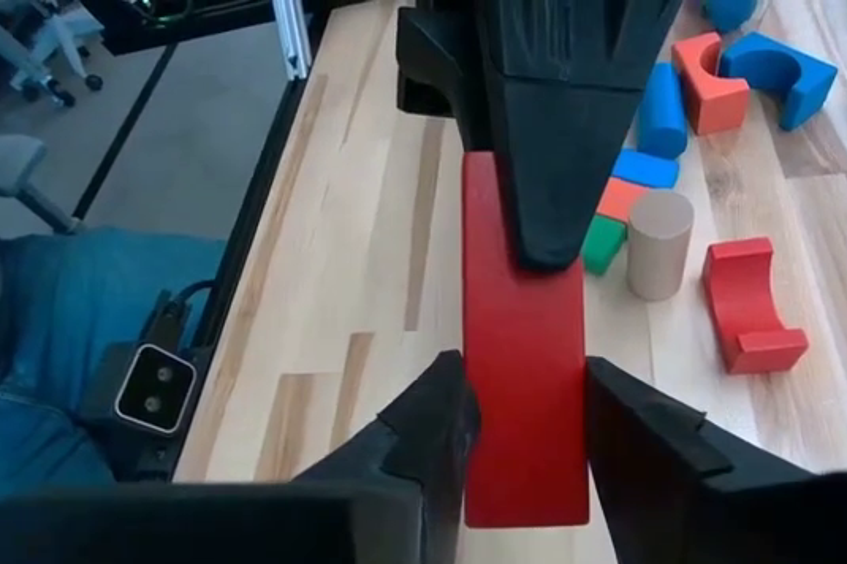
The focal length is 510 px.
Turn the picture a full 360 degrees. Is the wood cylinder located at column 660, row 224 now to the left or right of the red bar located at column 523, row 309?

right

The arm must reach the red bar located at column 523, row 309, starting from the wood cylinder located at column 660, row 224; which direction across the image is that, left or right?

left

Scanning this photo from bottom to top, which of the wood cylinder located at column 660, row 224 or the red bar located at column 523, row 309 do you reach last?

the wood cylinder

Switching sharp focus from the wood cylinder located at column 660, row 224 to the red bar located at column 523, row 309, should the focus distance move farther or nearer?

nearer

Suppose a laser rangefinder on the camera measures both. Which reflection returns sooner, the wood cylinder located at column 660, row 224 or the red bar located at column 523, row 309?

the red bar

